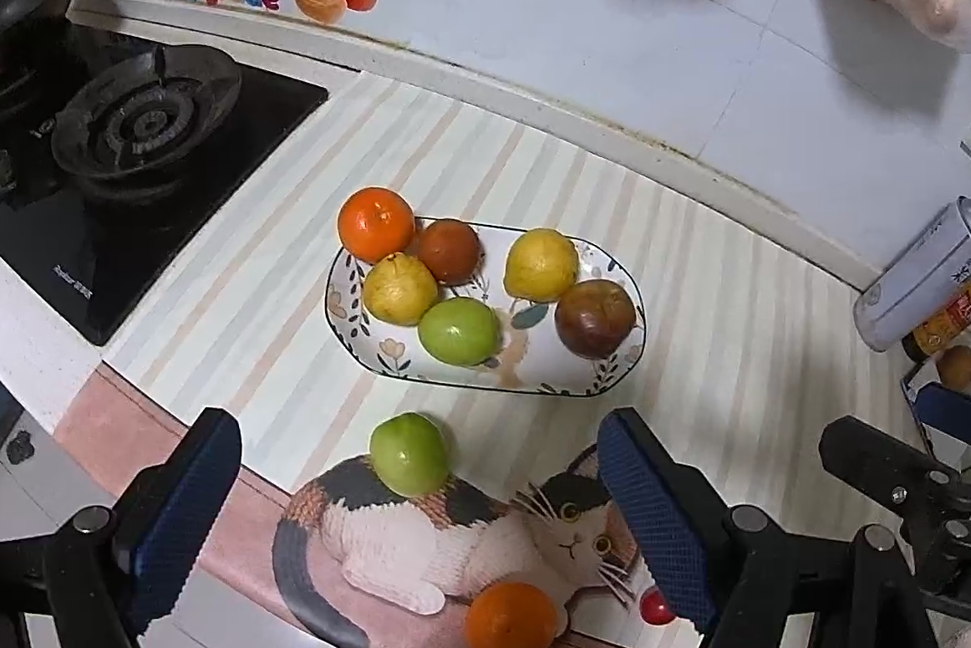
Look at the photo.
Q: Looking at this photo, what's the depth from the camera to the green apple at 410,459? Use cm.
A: 32.8cm
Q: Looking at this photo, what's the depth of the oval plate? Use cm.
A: 41.6cm
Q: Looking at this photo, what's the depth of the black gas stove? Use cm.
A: 48.6cm
